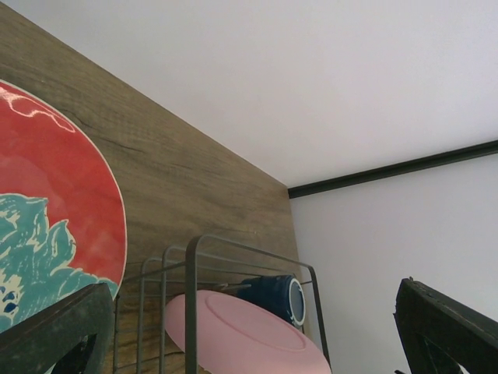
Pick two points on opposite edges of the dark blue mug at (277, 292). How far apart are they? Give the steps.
Physical span ≈ 10.4 cm
Edge pixels: (249, 278), (305, 307)
Apparent span = √((305 - 249)² + (307 - 278)²) = 63 px
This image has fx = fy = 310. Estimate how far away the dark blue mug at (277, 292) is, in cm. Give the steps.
Depth = focal length · physical span / apparent span = 310 · 10.4 / 63 = 51.2 cm
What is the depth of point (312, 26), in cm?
34.1
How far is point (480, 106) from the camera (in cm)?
59.2
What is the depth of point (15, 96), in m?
0.23
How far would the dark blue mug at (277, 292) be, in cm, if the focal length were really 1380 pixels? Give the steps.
Depth = focal length · physical span / apparent span = 1380 · 10.4 / 63 = 227.8 cm
